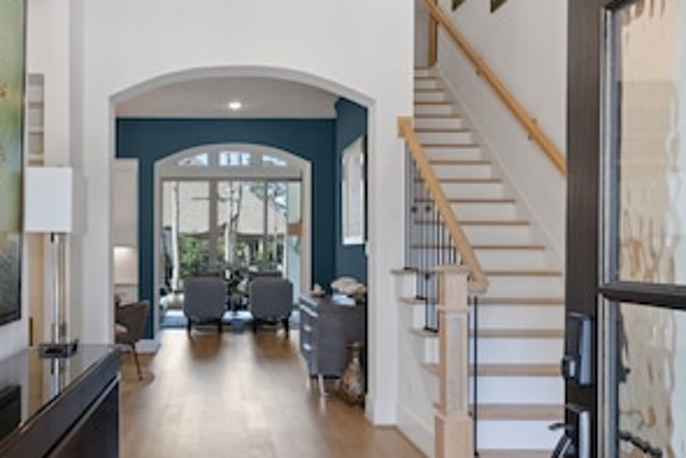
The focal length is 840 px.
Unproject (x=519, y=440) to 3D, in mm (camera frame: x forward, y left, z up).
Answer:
(4753, -947, -1165)

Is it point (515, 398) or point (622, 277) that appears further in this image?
point (515, 398)

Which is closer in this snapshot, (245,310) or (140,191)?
(140,191)

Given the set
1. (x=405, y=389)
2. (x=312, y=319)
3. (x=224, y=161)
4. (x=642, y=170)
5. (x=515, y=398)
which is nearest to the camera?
(x=642, y=170)

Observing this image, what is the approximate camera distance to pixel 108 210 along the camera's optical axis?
5.87 m

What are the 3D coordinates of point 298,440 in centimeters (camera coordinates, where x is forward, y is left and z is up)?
(562, 30, -143)

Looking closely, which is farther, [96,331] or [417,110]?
[417,110]

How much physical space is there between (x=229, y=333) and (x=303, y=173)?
271 centimetres

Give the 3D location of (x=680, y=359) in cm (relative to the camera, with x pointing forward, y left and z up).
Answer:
(125, -46, -18)

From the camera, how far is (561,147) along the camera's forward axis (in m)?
6.04

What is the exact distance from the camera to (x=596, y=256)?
4.75ft

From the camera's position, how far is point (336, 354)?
749cm

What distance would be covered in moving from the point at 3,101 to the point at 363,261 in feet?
21.7

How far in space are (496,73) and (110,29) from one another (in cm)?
312

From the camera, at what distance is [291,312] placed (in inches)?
518

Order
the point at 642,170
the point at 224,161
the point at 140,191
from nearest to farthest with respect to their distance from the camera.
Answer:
the point at 642,170
the point at 140,191
the point at 224,161

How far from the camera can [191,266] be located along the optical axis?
50.3ft

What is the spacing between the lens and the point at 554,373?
5.00 m

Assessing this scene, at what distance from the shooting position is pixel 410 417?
5.76 m

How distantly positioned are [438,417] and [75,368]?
2.07 meters

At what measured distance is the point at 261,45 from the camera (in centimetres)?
616

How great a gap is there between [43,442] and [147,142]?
9.82m

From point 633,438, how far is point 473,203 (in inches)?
213
